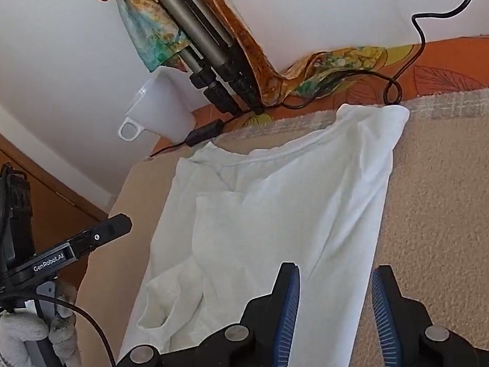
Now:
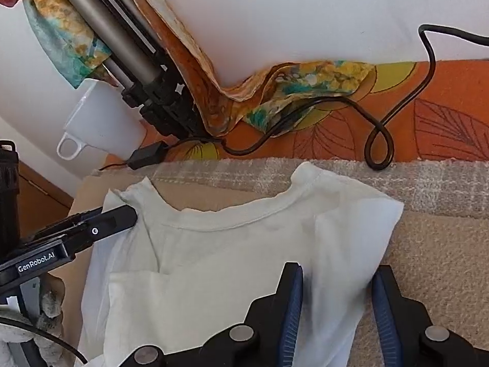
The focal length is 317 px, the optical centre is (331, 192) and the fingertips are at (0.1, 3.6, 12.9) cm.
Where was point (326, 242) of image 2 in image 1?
[365, 134]
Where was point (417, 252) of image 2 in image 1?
[420, 139]
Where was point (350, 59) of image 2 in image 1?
[368, 45]
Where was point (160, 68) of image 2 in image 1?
[230, 54]
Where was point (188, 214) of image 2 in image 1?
[255, 153]
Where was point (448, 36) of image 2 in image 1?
[429, 19]
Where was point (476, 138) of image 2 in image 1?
[455, 82]
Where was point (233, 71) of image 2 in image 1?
[280, 63]
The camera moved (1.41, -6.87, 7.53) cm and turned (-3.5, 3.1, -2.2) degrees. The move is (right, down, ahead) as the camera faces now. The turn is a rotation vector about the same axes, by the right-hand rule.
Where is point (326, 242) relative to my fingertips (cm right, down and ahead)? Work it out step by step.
In image 1: (365, 134)
Lens distortion: small
Without the rotation = (365, 134) rotated by (3.5, -3.1, 2.2) degrees = (351, 115)
Shift in y = 115 - 242 = -127 px
Pixels from centre = 115 - 192 = -77 px
Depth = (focal length · move down - pixels from centre · move ahead) / shift = (317 · (-6.87) - (-77) · 7.53) / (-127) = (-2177.79 - (-579.81)) / (-127) = -1597.98 / (-127) = 12.6 cm
Right of the camera = (x - centre x) · depth / focal length = (326 - 331) · 12.6 / 317 = -0.2 cm
Down from the camera = (y - centre y) · depth / focal length = (242 - 192) · 12.6 / 317 = 2.0 cm
From the fingertips = (right, down, depth) - fingertips = (-0.2, 2.0, 12.6) - (0.1, 3.6, 12.9) = (-0.3, -1.6, -0.3) cm
Would the fingertips close on that exact spot? maybe
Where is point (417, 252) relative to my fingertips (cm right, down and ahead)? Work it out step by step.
In image 1: (420, 139)
Lens distortion: small
Without the rotation = (420, 139) rotated by (3.5, -3.1, 2.2) degrees = (405, 123)
Shift in y = 123 - 252 = -129 px
Pixels from centre = 123 - 192 = -69 px
Depth = (focal length · move down - pixels from centre · move ahead) / shift = (317 · (-6.87) - (-69) · 7.53) / (-129) = (-2177.79 - (-519.57)) / (-129) = -1658.22 / (-129) = 12.9 cm
Right of the camera = (x - centre x) · depth / focal length = (417 - 331) · 12.9 / 317 = 3.5 cm
Down from the camera = (y - centre y) · depth / focal length = (252 - 192) · 12.9 / 317 = 2.4 cm
From the fingertips = (right, down, depth) - fingertips = (3.5, 2.4, 12.9) - (0.1, 3.6, 12.9) = (3.4, -1.2, 0.0) cm
Would the fingertips close on that exact spot? maybe
